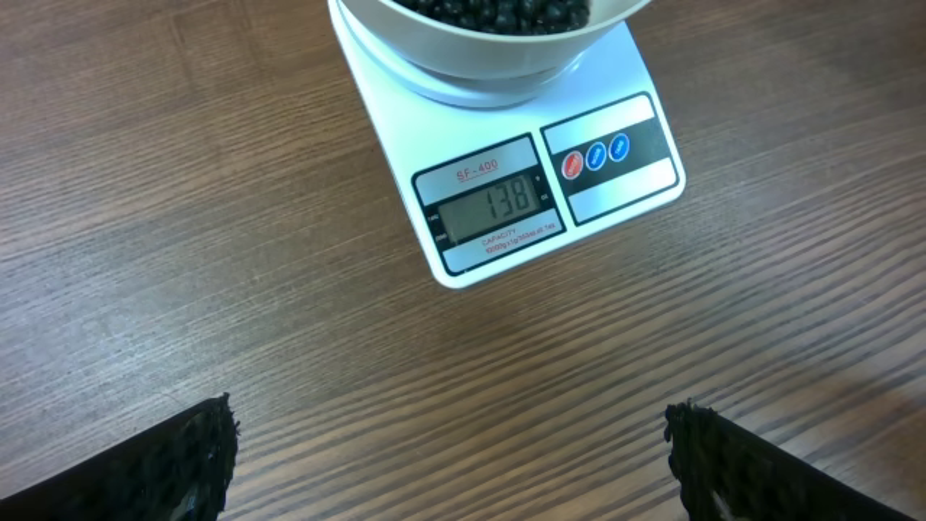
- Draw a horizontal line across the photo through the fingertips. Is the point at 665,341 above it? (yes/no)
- Yes.
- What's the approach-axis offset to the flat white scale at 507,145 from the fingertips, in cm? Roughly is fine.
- Approx. 17 cm.
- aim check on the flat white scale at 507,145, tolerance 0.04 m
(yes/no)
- Yes.
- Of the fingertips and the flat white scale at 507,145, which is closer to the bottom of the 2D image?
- The fingertips.
